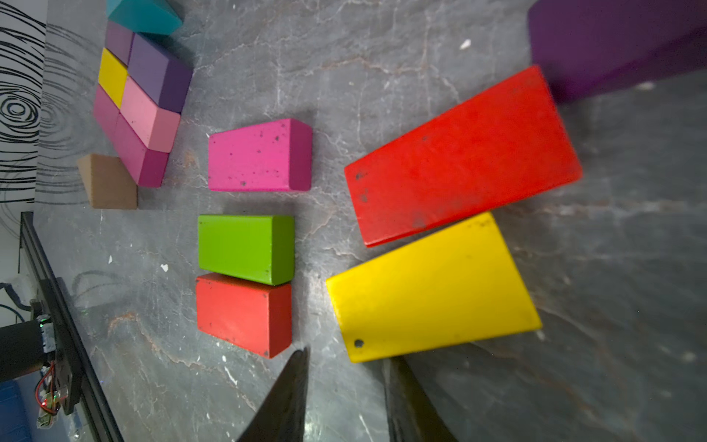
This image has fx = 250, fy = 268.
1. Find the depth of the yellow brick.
I'd estimate 7.4 cm.
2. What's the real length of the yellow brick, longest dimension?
6.0 cm end to end.
